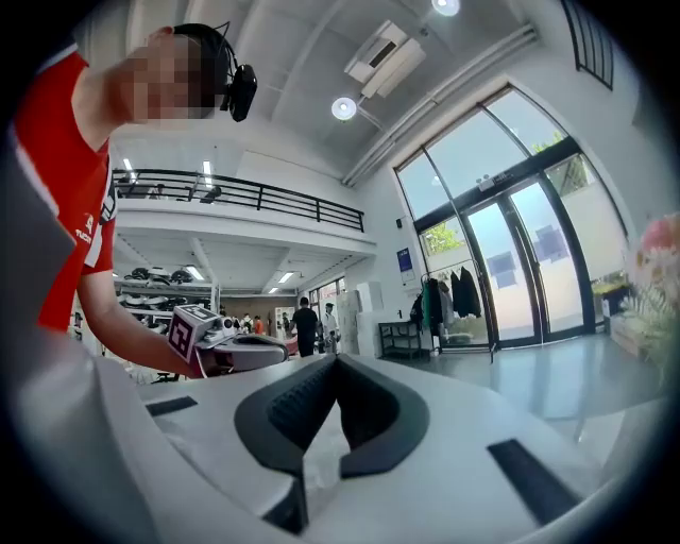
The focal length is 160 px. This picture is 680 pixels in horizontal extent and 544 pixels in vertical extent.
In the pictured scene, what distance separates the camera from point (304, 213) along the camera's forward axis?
345.3 centimetres

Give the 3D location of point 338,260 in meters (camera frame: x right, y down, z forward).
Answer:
(-0.027, -0.287, 4.922)

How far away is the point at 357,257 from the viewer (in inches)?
175.04

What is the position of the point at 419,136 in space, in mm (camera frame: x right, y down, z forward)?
(1844, -3089, 2842)

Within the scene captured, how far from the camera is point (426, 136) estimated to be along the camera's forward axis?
2827mm

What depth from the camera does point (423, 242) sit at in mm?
3253

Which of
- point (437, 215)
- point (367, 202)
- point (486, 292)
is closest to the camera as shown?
point (486, 292)

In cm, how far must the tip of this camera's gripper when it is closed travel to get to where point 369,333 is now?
351.8

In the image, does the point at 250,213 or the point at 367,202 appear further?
the point at 367,202

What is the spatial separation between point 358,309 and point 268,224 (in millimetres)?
2780

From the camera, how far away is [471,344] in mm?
2235

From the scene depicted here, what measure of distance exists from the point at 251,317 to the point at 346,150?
281.03 inches

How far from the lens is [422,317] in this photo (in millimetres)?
2609

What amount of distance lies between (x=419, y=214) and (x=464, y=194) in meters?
1.053

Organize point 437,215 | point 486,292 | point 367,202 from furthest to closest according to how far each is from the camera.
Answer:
point 367,202, point 437,215, point 486,292

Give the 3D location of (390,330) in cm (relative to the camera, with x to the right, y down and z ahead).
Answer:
(110.4, 131.4, 325.5)

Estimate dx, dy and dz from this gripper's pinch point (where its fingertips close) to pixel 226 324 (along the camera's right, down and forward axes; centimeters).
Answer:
(-21.3, 5.3, 16.1)

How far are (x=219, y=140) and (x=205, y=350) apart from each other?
598.1cm

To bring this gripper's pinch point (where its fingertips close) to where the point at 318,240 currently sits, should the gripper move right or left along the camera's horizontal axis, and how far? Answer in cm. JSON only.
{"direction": "left", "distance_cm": 41.5}

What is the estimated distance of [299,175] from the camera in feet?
12.206

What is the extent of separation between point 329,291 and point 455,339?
4447 millimetres

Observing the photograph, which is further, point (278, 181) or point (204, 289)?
point (278, 181)

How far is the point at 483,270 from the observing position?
2236 mm

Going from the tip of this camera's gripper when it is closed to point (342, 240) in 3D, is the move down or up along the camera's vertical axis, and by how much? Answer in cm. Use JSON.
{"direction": "up", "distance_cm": 70.5}

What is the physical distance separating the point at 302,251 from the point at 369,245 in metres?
1.649

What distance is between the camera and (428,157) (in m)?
2.998

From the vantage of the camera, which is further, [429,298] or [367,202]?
[367,202]
